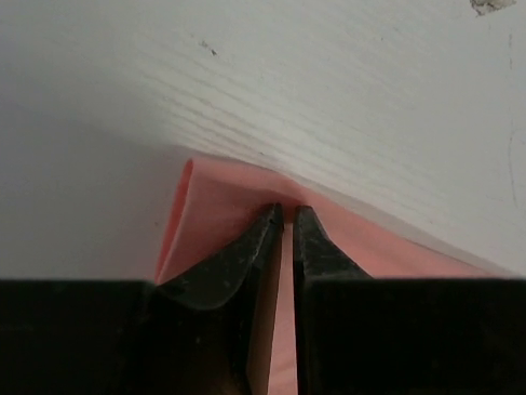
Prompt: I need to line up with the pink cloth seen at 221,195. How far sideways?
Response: left: 2.2 cm

